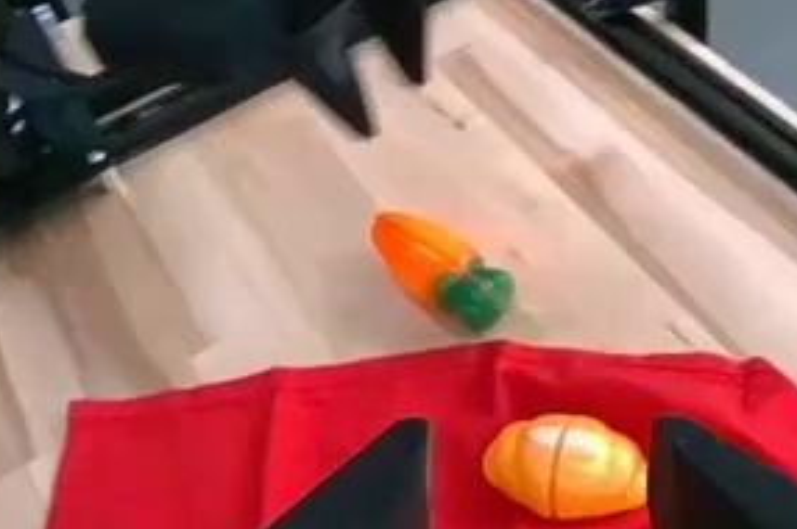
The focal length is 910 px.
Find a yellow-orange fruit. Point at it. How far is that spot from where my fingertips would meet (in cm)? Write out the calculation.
Where the fingertips would meet: pixel (555, 454), depth ~ 10.9 cm
Yellow-orange fruit: pixel (564, 463), depth ~ 37.8 cm
Ahead = object depth - fingertip depth = 37.8 - 10.9 = 26.9 cm
Right of the fingertips ~ 3.0 cm
Down from the fingertips ~ 4.9 cm
Total distance = sqrt(ahead**2 + right**2 + down**2) = sqrt(26.9**2 + 3.0**2 + 4.9**2) = 27.5 cm
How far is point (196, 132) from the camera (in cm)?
58.4
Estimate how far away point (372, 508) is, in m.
0.080
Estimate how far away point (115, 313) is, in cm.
50.1
